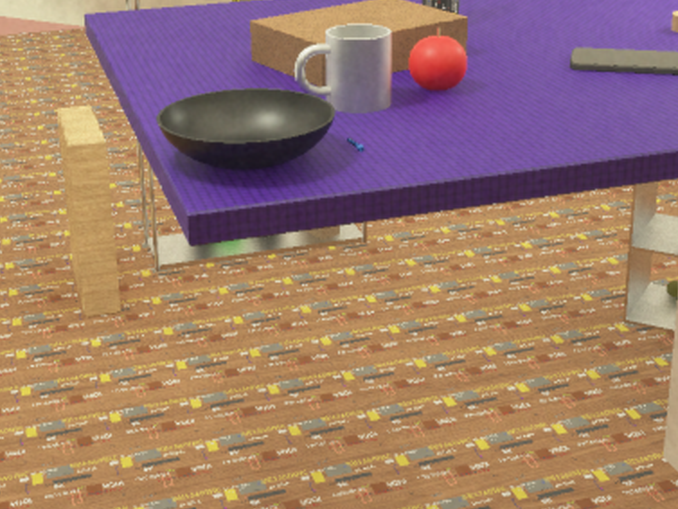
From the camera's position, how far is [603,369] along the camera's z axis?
2.58 meters

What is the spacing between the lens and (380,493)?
2191 millimetres

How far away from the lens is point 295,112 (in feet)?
3.65

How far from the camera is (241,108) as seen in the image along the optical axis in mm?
1124

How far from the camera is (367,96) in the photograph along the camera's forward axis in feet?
3.87

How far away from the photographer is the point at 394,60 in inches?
51.69

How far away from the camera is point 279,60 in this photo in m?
1.32

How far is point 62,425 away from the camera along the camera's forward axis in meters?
2.42

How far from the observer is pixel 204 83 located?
1291 mm
